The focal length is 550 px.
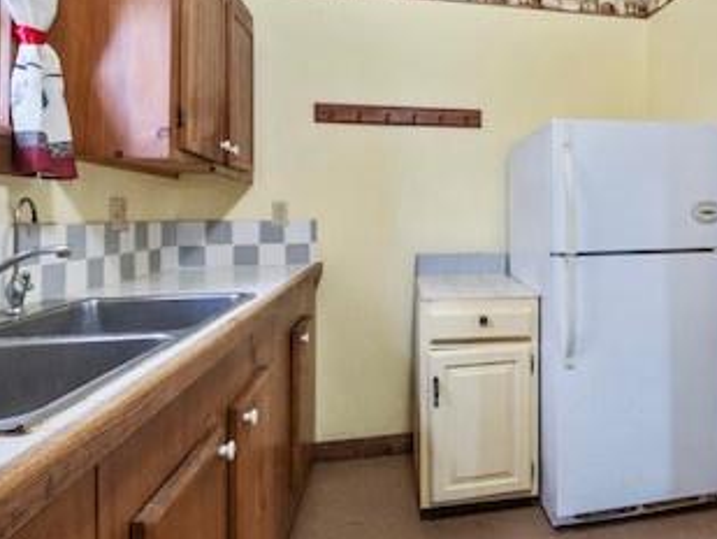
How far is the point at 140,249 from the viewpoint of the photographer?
2.43 m

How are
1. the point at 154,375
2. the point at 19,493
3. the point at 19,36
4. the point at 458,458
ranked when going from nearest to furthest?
1. the point at 19,493
2. the point at 154,375
3. the point at 19,36
4. the point at 458,458

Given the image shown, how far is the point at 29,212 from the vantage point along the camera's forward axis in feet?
5.62

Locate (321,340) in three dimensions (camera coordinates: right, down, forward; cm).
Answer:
(-12, 32, 276)

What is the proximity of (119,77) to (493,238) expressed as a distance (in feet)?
5.38

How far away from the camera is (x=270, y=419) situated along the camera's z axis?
1.72 m

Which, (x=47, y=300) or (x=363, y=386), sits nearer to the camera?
(x=47, y=300)

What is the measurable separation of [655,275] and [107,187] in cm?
191

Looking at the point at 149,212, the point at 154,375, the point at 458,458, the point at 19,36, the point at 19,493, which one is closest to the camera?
the point at 19,493

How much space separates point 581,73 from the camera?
8.35ft

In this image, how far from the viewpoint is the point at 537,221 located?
6.65 ft

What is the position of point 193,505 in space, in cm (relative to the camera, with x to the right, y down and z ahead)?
(-25, 40, 112)

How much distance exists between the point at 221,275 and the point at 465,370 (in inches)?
40.0

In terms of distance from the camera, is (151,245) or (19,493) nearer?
(19,493)

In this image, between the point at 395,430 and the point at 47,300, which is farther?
the point at 395,430

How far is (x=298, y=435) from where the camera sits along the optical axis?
2180 millimetres

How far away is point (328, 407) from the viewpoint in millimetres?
2769

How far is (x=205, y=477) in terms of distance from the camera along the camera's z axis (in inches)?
46.2

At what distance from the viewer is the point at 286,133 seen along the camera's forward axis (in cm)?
267

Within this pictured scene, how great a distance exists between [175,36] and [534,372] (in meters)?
1.61

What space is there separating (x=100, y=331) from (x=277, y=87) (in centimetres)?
134

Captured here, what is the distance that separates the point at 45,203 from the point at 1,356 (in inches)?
25.4

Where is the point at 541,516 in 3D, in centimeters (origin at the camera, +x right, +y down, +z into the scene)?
(70, 92, 203)
